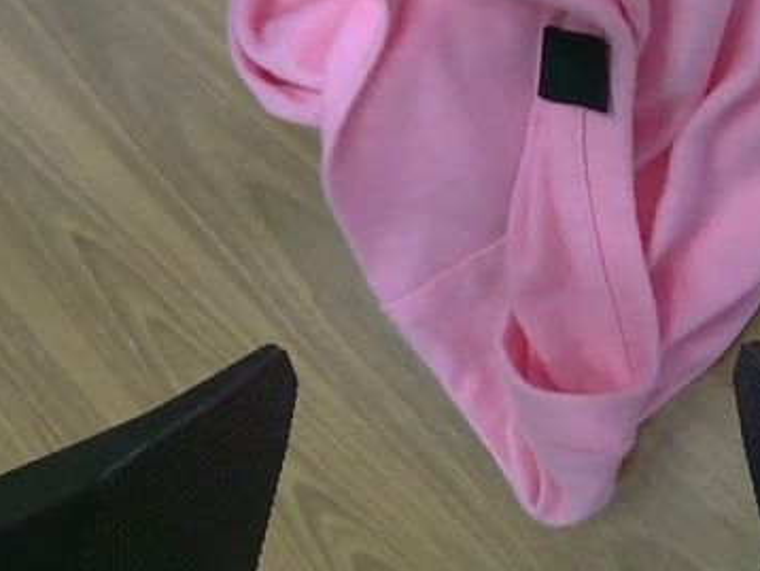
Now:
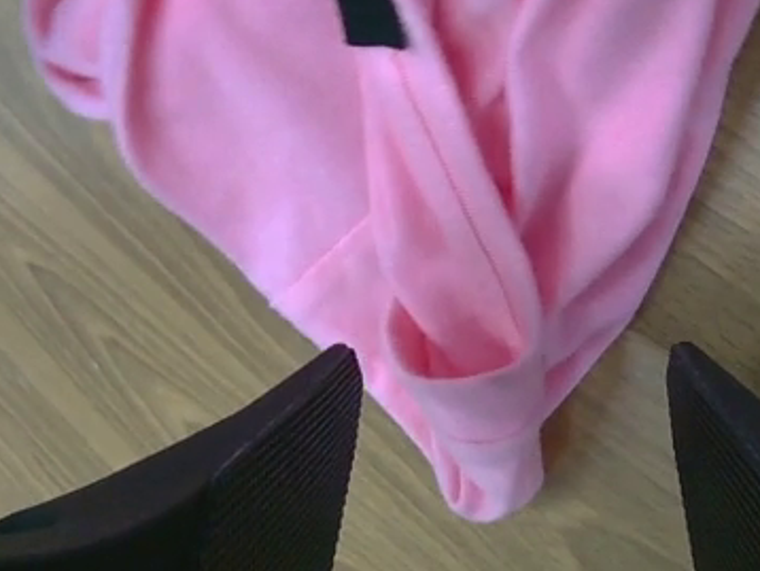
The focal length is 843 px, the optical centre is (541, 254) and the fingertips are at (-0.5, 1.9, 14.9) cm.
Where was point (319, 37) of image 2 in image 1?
[512, 88]
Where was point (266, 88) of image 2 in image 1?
[454, 121]
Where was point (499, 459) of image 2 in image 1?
[591, 469]
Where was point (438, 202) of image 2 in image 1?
[576, 240]
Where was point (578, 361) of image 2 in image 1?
[663, 393]
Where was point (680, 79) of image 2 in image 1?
out of view
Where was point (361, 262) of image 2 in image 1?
[475, 282]
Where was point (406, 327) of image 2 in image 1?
[518, 344]
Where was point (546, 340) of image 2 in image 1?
[652, 371]
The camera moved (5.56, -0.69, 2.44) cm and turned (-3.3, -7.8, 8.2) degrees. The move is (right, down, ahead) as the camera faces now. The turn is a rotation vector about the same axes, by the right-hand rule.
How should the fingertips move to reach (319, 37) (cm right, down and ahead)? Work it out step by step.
In image 1: (512, 88)
Lens distortion: small
Corrected for the turn = (512, 88) rotated by (3.3, 7.8, -8.2) degrees = (600, 34)
Shift in x = 600 − 319 = 281 px
Pixels from centre = 600 − 541 = 59 px
Depth = (focal length × move right − pixels from centre × move ahead) / shift = (843 × 5.56 − 59 × 2.44) / 281 = (4687.08 − 143.96) / 281 = 4543.12 / 281 = 16.2 cm
Right of the camera = (x − centre x) × depth / focal length = (319 − 541) × 16.2 / 843 = -4.3 cm
Down from the camera = (y − centre y) × depth / focal length = (37 − 254) × 16.2 / 843 = -4.2 cm
From the fingertips = (right, down, depth) − fingertips = (-4.3, -4.2, 16.2) − (-0.5, 1.9, 14.9) = (-3.8, -6.1, 1.3) cm
Would closing now pinch that exact spot? no
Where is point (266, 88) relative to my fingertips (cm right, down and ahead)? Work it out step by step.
In image 1: (454, 121)
Lens distortion: small
Corrected for the turn = (454, 121) rotated by (3.3, 7.8, -8.2) degrees = (547, 77)
Shift in x = 547 − 266 = 281 px
Pixels from centre = 547 − 541 = 6 px
Depth = (focal length × move right − pixels from centre × move ahead) / shift = (843 × 5.56 − 6 × 2.44) / 281 = (4687.08 − 14.64) / 281 = 4672.44 / 281 = 16.6 cm
Right of the camera = (x − centre x) × depth / focal length = (266 − 541) × 16.6 / 843 = -5.4 cm
Down from the camera = (y − centre y) × depth / focal length = (88 − 254) × 16.6 / 843 = -3.3 cm
From the fingertips = (right, down, depth) − fingertips = (-5.4, -3.3, 16.6) − (-0.5, 1.9, 14.9) = (-4.9, -5.2, 1.7) cm
Would closing now pinch that exact spot? no
